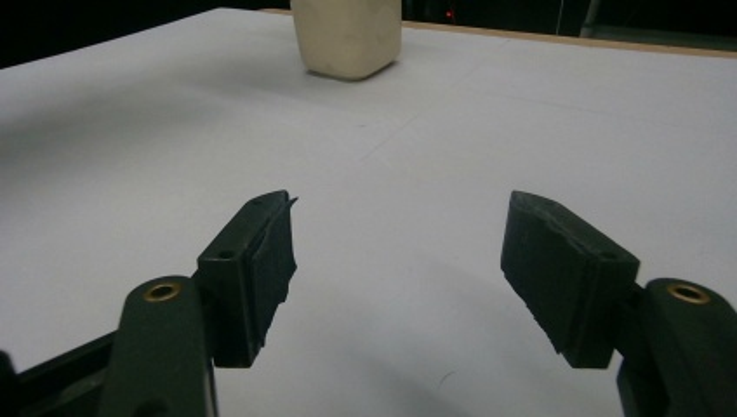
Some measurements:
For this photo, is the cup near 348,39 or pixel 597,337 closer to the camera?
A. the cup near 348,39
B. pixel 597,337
B
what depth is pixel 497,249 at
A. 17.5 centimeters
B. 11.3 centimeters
A
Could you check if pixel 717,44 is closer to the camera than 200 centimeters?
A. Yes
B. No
A
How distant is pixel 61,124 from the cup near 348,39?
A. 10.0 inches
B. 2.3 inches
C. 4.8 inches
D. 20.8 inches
A
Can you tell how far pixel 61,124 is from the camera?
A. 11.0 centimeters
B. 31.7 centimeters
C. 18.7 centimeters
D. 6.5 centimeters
B
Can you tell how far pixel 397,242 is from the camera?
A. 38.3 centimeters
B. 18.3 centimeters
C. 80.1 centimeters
B
